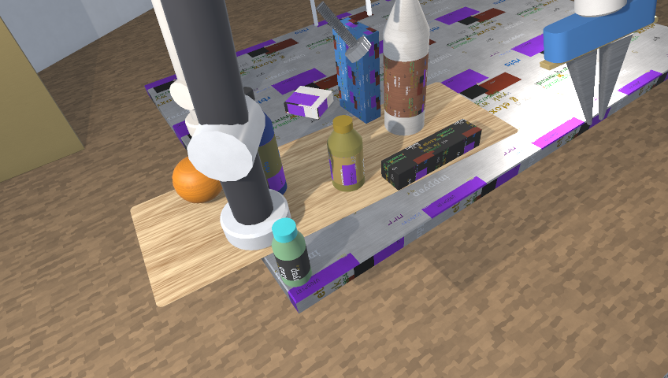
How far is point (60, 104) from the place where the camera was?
2.28m

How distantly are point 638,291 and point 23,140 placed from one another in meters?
2.31

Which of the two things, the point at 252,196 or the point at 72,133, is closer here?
the point at 252,196

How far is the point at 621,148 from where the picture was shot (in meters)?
1.59

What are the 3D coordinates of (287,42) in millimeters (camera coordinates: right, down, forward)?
(-126, -400, 1138)

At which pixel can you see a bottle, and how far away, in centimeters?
[291,253], 52.0 centimeters

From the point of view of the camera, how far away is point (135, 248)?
146.3 centimetres

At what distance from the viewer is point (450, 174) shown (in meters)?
0.70

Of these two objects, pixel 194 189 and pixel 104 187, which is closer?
pixel 194 189

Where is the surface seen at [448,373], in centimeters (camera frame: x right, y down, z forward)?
(28.9, 46.6, 105.3)

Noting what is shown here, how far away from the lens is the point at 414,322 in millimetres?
1161

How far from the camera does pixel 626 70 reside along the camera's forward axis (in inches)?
34.38

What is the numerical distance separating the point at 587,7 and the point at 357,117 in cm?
48.5

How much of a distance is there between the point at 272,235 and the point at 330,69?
0.54m

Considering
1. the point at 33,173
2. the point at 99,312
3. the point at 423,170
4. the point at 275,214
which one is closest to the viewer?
the point at 275,214

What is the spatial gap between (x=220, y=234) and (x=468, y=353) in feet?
2.52

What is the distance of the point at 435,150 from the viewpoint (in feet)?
2.26

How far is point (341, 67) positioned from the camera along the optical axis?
2.635ft

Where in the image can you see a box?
[359, 73]
